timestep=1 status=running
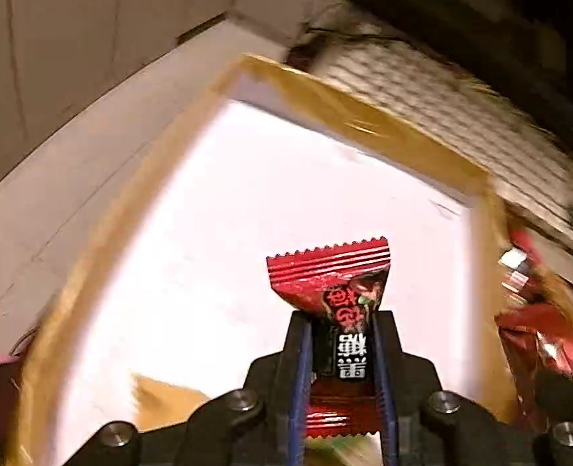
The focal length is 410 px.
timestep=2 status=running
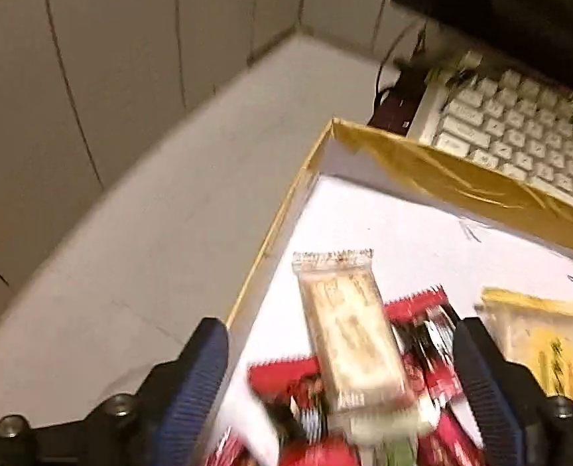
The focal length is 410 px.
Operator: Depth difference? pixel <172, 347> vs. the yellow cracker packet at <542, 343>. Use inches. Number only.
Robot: 28.7
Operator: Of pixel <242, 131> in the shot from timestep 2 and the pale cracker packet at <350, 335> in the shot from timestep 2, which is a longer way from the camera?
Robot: pixel <242, 131> in the shot from timestep 2
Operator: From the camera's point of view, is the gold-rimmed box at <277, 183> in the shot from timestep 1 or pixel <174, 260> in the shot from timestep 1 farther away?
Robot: gold-rimmed box at <277, 183> in the shot from timestep 1
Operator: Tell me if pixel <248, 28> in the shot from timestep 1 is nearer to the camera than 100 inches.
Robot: yes
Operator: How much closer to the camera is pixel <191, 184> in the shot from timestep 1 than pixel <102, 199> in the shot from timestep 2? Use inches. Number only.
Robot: 32.1
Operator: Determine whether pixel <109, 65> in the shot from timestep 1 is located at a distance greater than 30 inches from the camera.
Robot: yes
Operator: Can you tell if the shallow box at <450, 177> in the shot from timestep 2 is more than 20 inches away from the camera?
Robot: no
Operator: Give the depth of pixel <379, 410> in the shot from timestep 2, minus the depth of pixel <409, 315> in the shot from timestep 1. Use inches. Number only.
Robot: -3.6
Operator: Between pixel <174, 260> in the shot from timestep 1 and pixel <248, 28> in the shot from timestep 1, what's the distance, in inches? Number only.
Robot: 66.8
